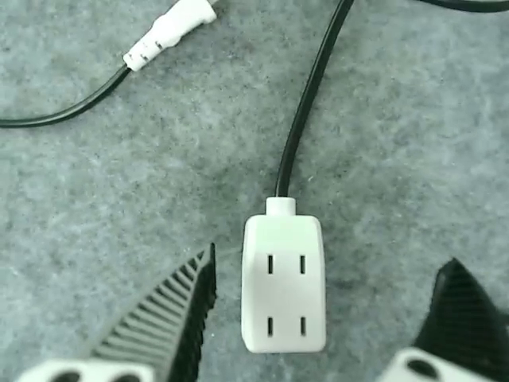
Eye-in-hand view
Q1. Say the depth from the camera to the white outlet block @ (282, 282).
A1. Around 4.8 in.

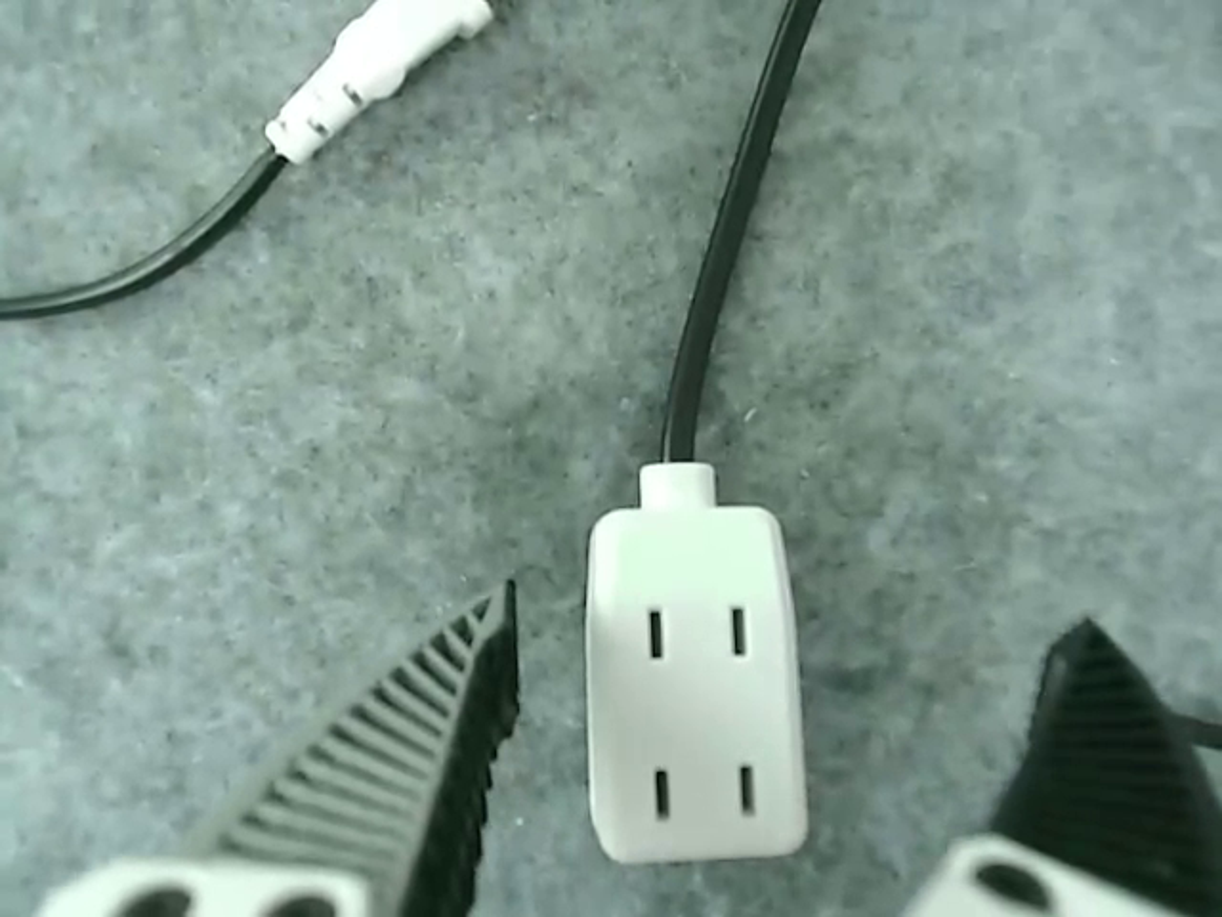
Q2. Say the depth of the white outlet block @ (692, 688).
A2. Around 4.3 in.

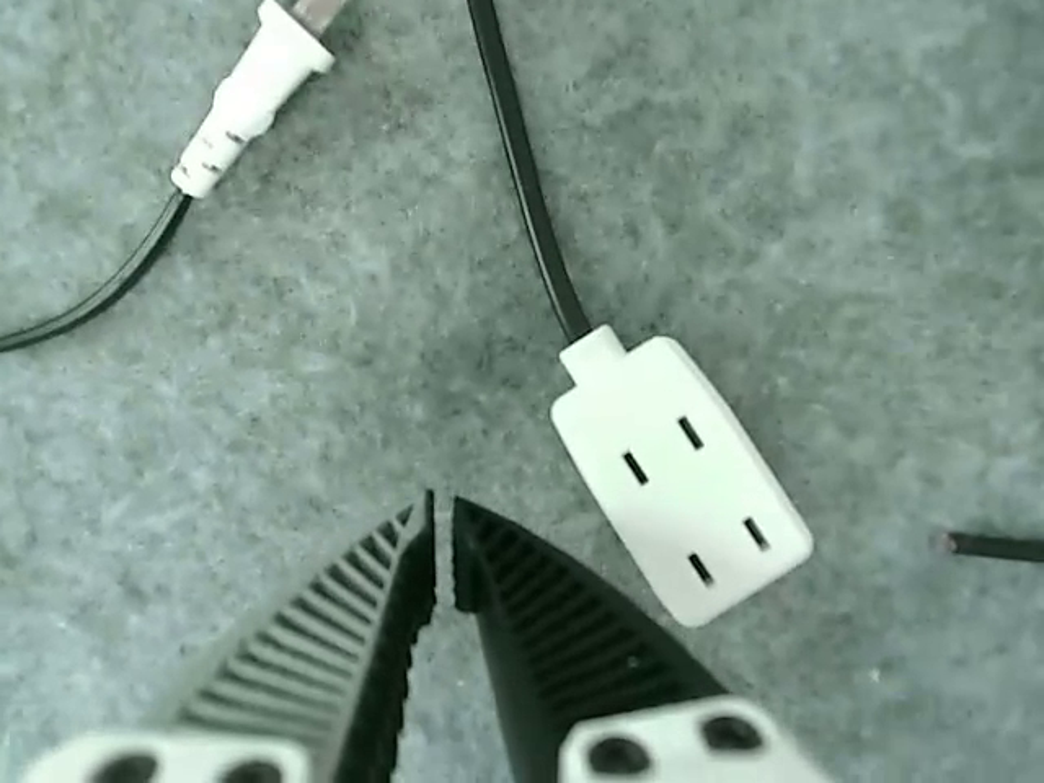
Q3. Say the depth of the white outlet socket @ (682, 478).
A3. Around 4.8 in.

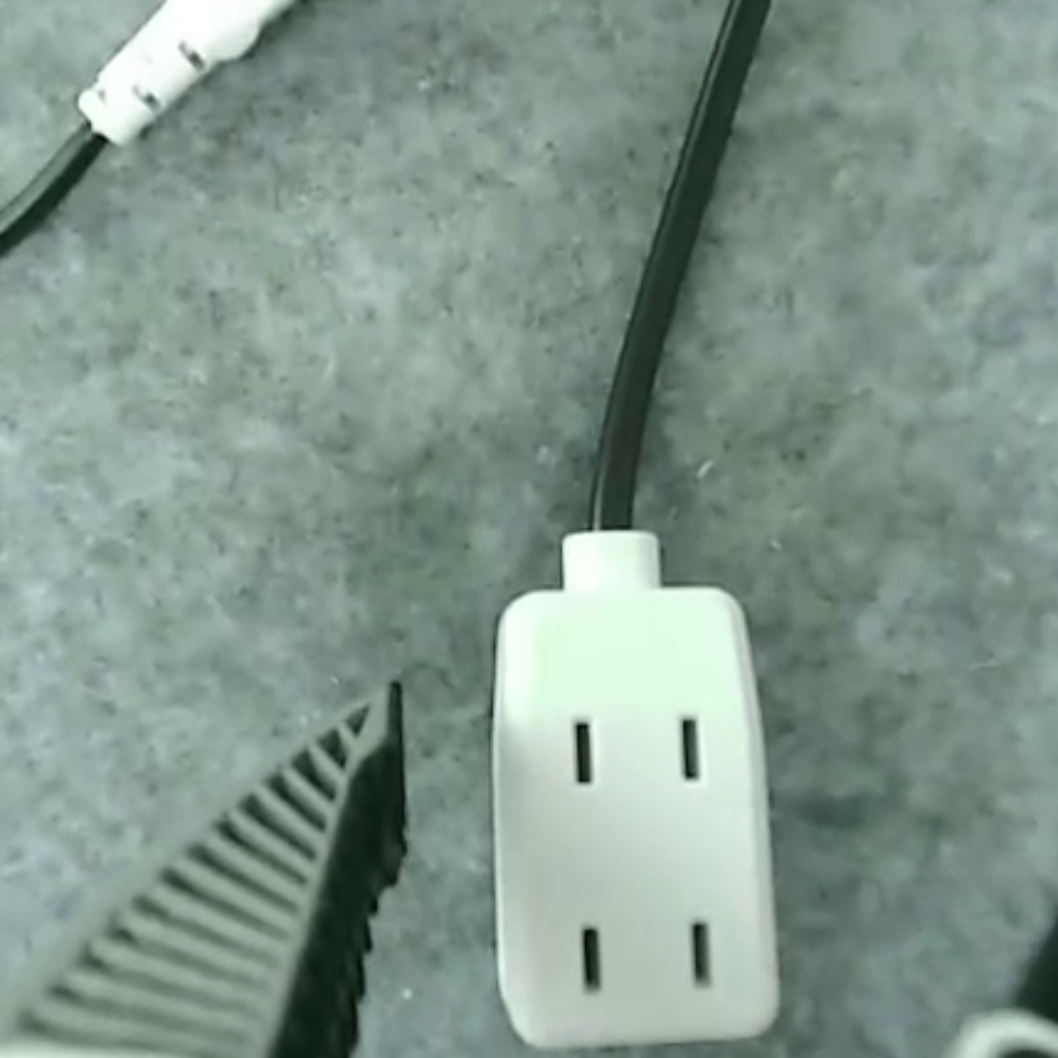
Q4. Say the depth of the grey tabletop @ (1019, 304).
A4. Around 4.9 in.

